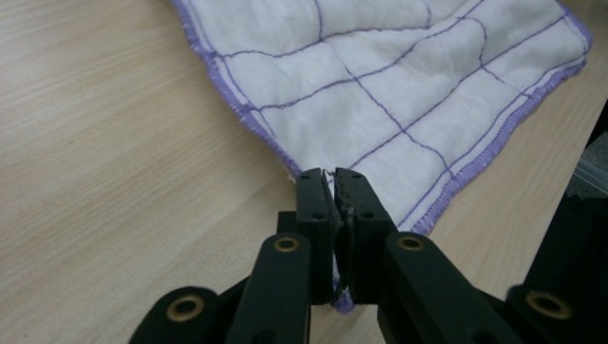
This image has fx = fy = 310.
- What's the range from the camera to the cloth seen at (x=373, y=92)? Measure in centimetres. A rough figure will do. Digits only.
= 18
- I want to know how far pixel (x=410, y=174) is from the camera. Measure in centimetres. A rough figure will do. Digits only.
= 15
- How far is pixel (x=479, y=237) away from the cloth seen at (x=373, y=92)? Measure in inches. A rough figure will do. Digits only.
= 4
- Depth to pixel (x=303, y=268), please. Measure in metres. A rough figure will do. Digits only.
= 0.06
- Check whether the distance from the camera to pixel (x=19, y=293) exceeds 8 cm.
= yes
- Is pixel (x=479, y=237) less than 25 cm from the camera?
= yes
